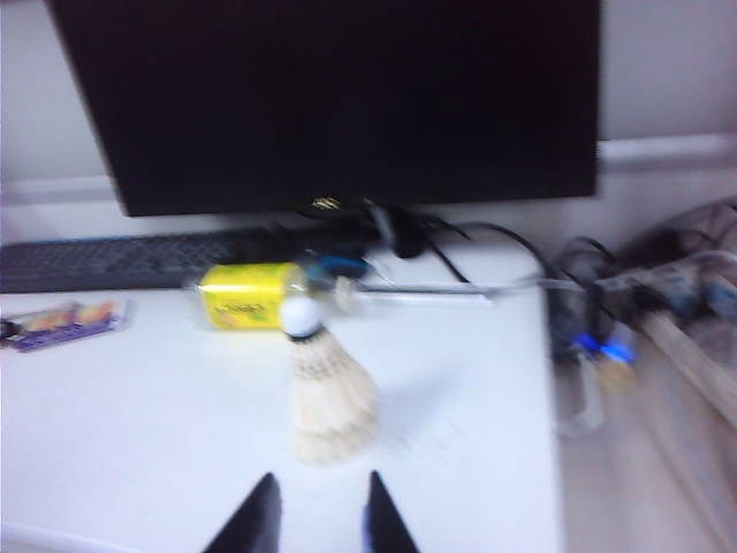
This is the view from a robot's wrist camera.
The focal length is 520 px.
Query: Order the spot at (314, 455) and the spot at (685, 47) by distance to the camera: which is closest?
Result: The spot at (314, 455) and the spot at (685, 47) differ in depth, and the closer of them is the spot at (314, 455).
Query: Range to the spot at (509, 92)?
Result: The camera sees the spot at (509, 92) at a depth of 47.1cm.
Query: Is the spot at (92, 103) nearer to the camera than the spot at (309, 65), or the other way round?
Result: In this photo, of the spot at (309, 65) and the spot at (92, 103), the one closer to the camera is the spot at (309, 65).
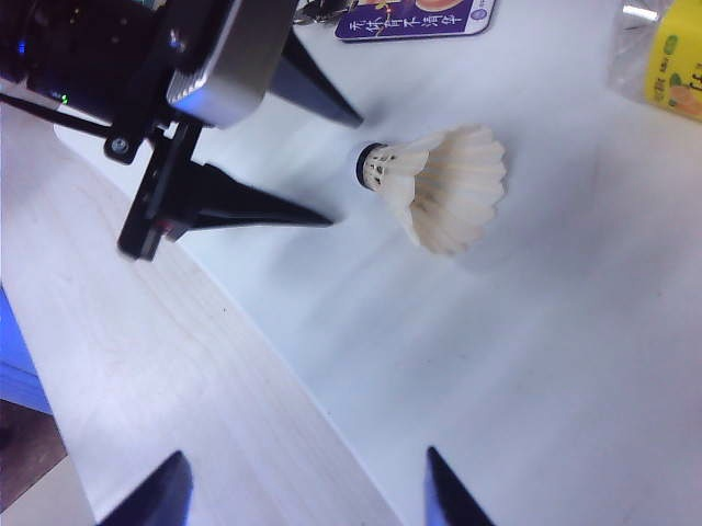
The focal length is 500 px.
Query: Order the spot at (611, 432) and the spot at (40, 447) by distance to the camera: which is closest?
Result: The spot at (611, 432) and the spot at (40, 447) differ in depth, and the closer of them is the spot at (611, 432).
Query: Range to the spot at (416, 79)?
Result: The camera sees the spot at (416, 79) at a depth of 32.9cm.
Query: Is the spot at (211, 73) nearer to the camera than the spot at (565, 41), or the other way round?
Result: In this photo, of the spot at (565, 41) and the spot at (211, 73), the one closer to the camera is the spot at (211, 73).
